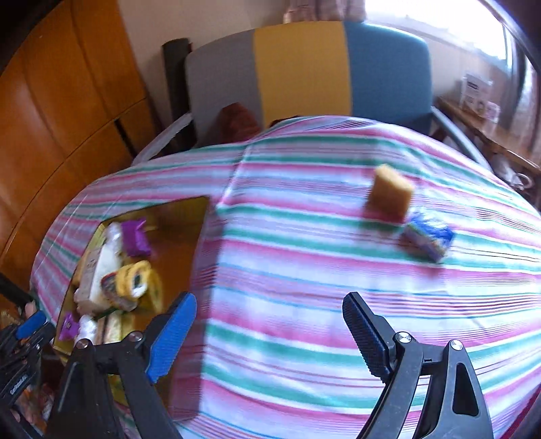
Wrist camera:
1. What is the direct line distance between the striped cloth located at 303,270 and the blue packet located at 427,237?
17.3 centimeters.
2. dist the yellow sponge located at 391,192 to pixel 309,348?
22.3 centimeters.
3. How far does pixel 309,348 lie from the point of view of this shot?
18.7 centimeters.
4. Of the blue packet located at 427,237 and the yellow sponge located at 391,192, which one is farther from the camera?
The yellow sponge.
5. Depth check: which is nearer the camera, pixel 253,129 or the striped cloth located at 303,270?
The striped cloth located at 303,270.
